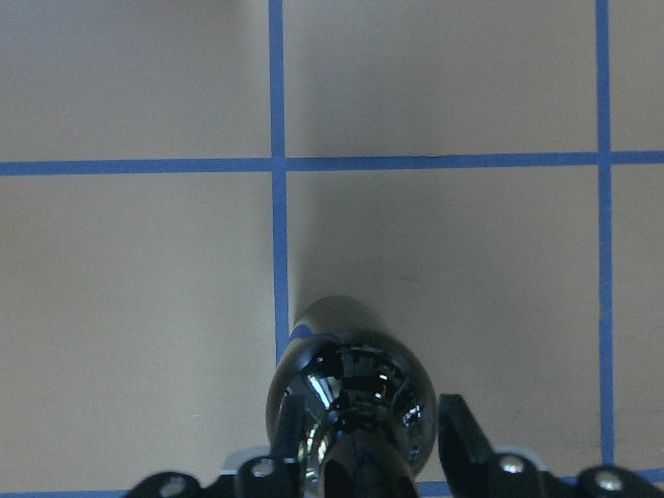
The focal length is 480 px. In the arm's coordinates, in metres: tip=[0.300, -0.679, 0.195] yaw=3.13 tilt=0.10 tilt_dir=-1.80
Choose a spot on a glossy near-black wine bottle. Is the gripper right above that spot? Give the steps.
Glossy near-black wine bottle: pixel (347, 390)
Where the gripper would land: (371, 422)
Error right in the picture ~ -0.007 m
Error up in the picture ~ 0.006 m
Picture right, in the arm's axes = (cos(yaw), sin(yaw)) = (cos(3.13), sin(3.13)) = (-1.000, 0.012)
Picture up, in the arm's axes = (-sin(yaw), cos(yaw)) = (-0.012, -1.000)
Move = error right * picture right + error up * picture up = -0.007 * (-1.000, 0.012) + 0.006 * (-0.012, -1.000) = (0.007, -0.006) m
New position = tip + move = (0.300, -0.679) + (0.007, -0.006) = (0.307, -0.685) m
Distance to move = sqrt(0.007**2 + (-0.006)**2) = 0.009 m
Lined up (within 0.02 m)? 0.009 < 0.02, so yes
